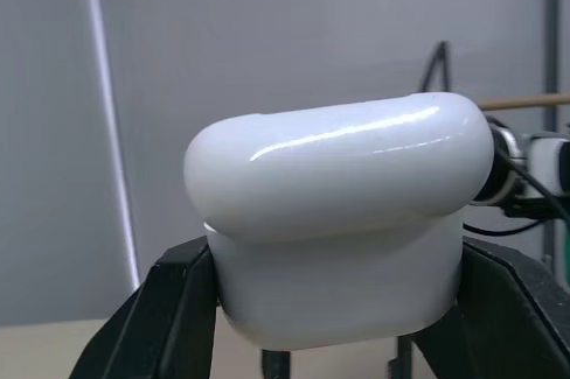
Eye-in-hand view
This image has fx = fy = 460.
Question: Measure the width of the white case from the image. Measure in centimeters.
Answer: about 4.8 cm

